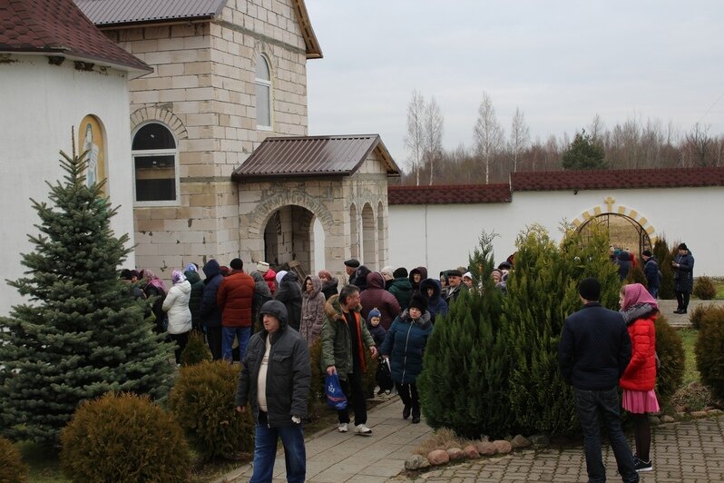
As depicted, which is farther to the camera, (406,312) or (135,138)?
(135,138)

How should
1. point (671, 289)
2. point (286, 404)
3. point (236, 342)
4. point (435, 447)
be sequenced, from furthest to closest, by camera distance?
point (671, 289) > point (236, 342) > point (435, 447) > point (286, 404)

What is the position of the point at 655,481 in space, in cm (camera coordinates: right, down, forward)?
(253, 207, 802)

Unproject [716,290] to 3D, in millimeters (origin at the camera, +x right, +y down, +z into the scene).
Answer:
(9489, 1324, 24969)

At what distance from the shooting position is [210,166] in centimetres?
1934

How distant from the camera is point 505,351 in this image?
29.9 feet

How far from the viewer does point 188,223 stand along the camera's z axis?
19.6 meters

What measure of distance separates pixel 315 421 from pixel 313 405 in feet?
0.89

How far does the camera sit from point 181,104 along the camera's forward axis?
63.9ft

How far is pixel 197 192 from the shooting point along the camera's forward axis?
19500 millimetres

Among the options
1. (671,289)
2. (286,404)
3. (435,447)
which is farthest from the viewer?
(671,289)

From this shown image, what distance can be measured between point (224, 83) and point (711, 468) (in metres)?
14.0

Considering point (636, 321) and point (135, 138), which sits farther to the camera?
point (135, 138)

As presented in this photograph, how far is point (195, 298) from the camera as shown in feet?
47.2

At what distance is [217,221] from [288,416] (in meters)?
12.2

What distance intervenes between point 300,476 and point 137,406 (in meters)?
1.61

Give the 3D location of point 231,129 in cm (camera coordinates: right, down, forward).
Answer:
(-279, -240, 1997)

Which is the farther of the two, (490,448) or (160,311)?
(160,311)

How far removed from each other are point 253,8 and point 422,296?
12.2m

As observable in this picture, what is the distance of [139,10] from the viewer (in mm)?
19469

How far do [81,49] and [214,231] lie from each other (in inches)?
226

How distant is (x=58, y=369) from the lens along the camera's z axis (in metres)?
9.06

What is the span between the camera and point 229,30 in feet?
65.2
